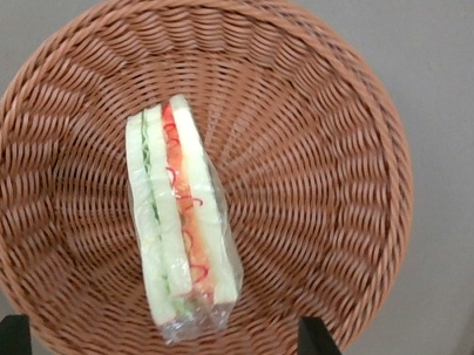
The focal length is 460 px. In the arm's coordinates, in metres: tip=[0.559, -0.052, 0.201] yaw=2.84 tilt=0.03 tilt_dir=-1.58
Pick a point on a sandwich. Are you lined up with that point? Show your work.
Sandwich: at (177, 223)
Where the gripper would land: (179, 253)
Offset right in the image: about -0.001 m
Offset up in the image: about 0.014 m
Image right, in the arm's axes = (cos(yaw), sin(yaw)) = (cos(2.84), sin(2.84)) = (-0.955, 0.297)
Image up, in the arm's axes = (-sin(yaw), cos(yaw)) = (-0.297, -0.955)
Move = offset right * image right + offset up * image up = -0.001 * (-0.955, 0.297) + 0.014 * (-0.297, -0.955) = (-0.003, -0.014) m
Target = tip + move = (0.559, -0.052) + (-0.003, -0.014) = (0.556, -0.066) m
Distance to move = sqrt((-0.003)^2 + (-0.014)^2) = 0.014 m
Lined up (within 0.02 m)? 0.014 < 0.02, so yes
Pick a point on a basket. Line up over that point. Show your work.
Basket: at (316, 102)
Where the gripper would land: (179, 253)
Offset right in the image: about 0.096 m
Offset up in the image: about 0.082 m
Image right, in the arm's axes = (cos(yaw), sin(yaw)) = (cos(2.84), sin(2.84)) = (-0.955, 0.297)
Image up, in the arm's axes = (-sin(yaw), cos(yaw)) = (-0.297, -0.955)
Move = offset right * image right + offset up * image up = 0.096 * (-0.955, 0.297) + 0.082 * (-0.297, -0.955) = (-0.116, -0.050) m
Target = tip + move = (0.559, -0.052) + (-0.116, -0.050) = (0.443, -0.102) m
Distance to move = sqrt((-0.116)^2 + (-0.050)^2) = 0.126 m
Lined up already (within 0.02 m)? 0.126 >= 0.02, so no
